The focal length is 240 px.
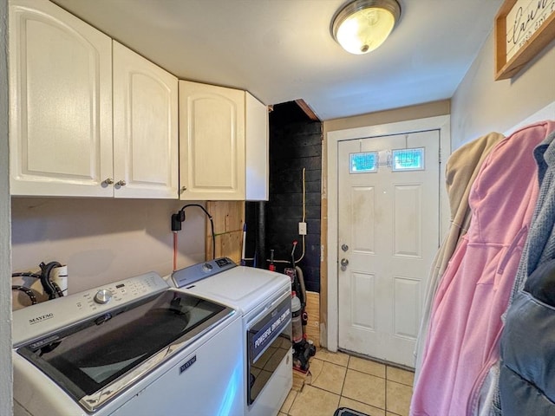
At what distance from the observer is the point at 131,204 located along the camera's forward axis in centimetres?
143

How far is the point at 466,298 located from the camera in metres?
0.65

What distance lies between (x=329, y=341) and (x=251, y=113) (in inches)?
83.8

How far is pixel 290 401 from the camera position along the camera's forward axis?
1704 millimetres

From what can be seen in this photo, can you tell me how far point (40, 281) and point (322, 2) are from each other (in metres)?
1.64

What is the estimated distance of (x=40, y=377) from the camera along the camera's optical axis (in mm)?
674

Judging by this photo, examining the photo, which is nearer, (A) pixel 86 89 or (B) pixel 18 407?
(B) pixel 18 407

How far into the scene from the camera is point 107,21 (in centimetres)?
97

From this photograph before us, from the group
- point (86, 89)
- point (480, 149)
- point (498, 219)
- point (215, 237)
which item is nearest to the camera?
point (498, 219)

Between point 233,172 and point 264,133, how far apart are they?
1.53ft

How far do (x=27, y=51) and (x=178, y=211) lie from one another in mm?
1081

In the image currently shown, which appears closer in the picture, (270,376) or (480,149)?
(480,149)

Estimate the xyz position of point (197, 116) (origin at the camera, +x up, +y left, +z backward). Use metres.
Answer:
(0.55, 0.48, -1.43)

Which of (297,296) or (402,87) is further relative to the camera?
(297,296)

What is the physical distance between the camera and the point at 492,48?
1.02 meters

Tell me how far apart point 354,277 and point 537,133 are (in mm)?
1801

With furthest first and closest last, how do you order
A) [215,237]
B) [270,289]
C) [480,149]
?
[215,237], [270,289], [480,149]

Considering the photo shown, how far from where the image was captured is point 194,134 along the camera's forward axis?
4.68ft

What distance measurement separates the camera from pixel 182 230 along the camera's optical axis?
5.78ft

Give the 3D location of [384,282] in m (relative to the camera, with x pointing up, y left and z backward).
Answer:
(-0.65, -0.94, -2.08)

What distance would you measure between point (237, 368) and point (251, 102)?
1586 mm

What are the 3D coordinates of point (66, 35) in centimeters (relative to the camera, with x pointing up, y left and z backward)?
(65, 79, -90)

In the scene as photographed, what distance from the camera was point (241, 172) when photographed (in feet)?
5.24
